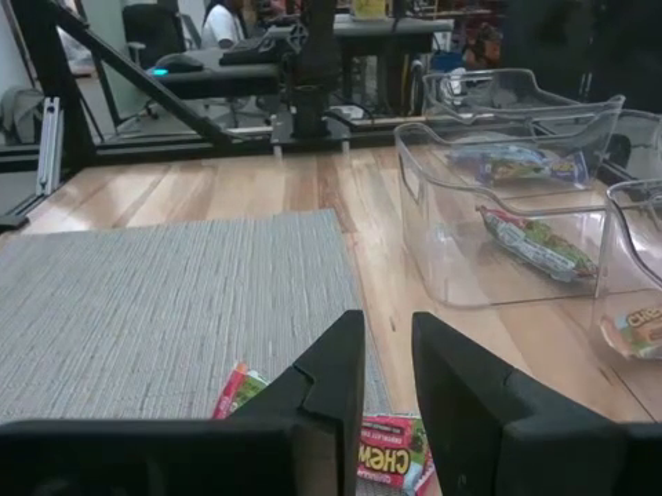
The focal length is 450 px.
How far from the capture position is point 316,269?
0.415 m

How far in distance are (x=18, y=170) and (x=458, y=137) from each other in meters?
0.673

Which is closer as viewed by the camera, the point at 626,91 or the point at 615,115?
the point at 626,91

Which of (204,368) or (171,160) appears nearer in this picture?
(204,368)

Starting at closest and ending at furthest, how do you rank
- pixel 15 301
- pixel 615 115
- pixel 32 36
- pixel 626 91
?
pixel 626 91
pixel 15 301
pixel 615 115
pixel 32 36

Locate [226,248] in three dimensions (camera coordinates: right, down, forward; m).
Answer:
(-0.104, 0.001, 0.455)

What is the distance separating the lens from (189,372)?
11.96 inches

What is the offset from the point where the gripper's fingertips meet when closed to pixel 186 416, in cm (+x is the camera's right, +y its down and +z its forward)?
(-10.1, 8.3, 16.2)

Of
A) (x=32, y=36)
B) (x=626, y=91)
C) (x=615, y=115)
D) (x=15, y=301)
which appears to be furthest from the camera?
(x=32, y=36)

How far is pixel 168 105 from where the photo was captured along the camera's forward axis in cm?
68.0

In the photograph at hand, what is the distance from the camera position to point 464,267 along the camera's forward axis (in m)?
0.372

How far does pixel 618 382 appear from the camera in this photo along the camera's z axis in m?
0.277

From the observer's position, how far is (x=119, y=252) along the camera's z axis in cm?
46.0

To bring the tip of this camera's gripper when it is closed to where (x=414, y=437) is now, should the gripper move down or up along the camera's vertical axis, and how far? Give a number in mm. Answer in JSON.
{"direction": "down", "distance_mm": 79}

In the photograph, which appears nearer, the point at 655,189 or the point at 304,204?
the point at 655,189

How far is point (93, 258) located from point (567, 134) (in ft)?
1.793

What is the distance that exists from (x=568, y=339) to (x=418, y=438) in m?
0.154

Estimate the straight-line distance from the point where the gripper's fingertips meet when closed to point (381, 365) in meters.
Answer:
0.203

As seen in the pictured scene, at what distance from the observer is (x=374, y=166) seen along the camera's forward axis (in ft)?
2.145

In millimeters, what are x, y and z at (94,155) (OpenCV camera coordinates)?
(-371, -146, 713)

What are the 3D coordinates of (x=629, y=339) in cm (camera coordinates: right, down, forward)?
(19.7, 6.0, 28.6)

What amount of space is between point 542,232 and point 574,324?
7.6 cm

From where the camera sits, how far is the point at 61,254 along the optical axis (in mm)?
464

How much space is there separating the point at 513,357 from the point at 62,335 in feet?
1.092

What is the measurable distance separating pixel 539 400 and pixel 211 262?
0.398 meters

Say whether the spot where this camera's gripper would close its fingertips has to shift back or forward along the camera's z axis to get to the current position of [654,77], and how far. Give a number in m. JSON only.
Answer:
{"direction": "forward", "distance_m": 0.121}

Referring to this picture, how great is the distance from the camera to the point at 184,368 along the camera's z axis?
0.308 meters
